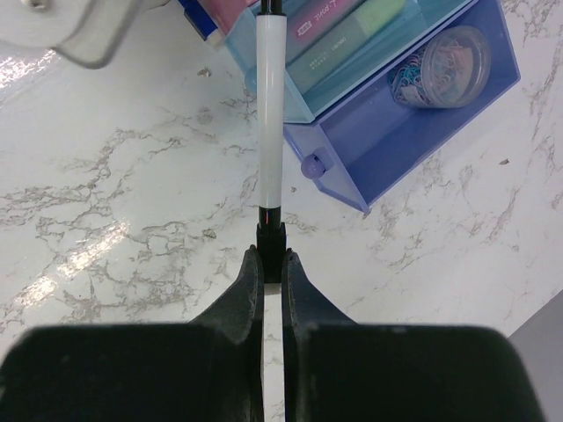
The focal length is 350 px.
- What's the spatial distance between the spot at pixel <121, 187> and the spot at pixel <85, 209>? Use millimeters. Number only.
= 31
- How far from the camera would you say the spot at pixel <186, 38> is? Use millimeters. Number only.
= 252
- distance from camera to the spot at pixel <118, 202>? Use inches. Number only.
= 10
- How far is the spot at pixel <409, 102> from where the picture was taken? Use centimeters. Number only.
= 30
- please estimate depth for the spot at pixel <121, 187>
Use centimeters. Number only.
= 26
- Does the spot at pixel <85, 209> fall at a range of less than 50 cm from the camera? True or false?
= true
